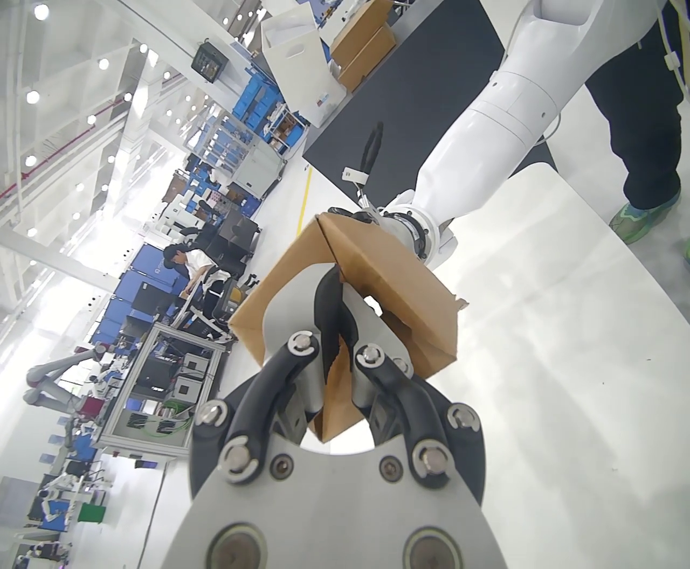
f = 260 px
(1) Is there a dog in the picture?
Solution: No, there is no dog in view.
(2) How far from the camera would you say the carton at <372, 280> is, in centimeters? A rough figure will do. Format: JSON
Solution: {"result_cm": 12}
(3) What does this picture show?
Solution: A gripper holds an open brown cardboard box over a white table, with a white robot arm beside it and a busy workshop behind.
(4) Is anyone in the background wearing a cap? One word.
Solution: Yes
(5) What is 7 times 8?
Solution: Seven times eight is 56.
